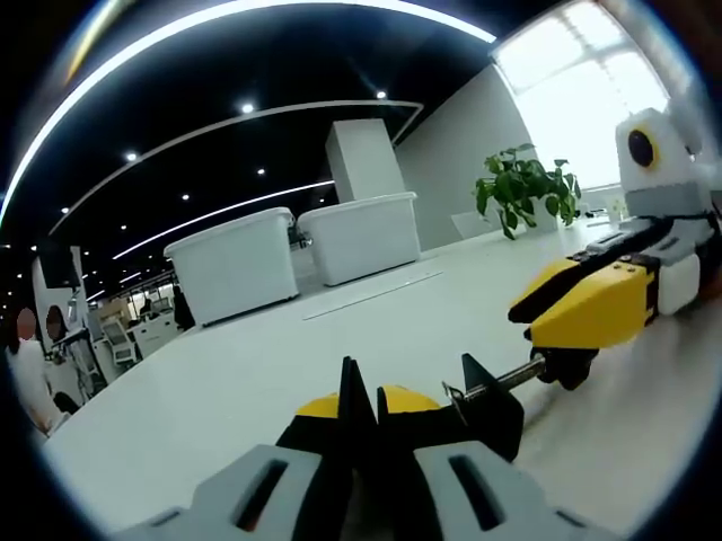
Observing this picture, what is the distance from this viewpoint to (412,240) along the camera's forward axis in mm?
803

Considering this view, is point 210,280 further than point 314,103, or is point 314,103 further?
point 314,103

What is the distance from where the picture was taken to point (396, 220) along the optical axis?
30.09 inches

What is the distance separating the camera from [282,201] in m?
4.74

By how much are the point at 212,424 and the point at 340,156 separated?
10.809 ft

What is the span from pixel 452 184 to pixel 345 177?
1.59 meters

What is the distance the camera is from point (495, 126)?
84.14 inches

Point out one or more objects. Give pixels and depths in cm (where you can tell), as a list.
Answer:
- white desk [226,382]: 20.3 cm
- potted plant [521,186]: 59.7 cm
- black knob [570,366]
- black clamp fixture [487,397]: 7.1 cm
- threaded screw [510,379]: 7.6 cm

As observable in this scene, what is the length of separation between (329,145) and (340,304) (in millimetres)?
3427

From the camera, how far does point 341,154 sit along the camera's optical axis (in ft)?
9.40

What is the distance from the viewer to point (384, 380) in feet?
0.53

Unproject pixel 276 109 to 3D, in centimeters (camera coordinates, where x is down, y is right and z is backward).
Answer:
(-195.7, -108.2, -215.8)

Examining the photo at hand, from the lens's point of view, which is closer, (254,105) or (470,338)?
(470,338)

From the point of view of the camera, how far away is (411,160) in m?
4.02

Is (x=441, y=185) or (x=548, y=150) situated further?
(x=441, y=185)

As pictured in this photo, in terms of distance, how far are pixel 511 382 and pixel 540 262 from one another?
361 mm

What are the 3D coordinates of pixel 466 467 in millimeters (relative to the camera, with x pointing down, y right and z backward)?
(53, 27, -45)

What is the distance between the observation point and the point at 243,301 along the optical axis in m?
0.64
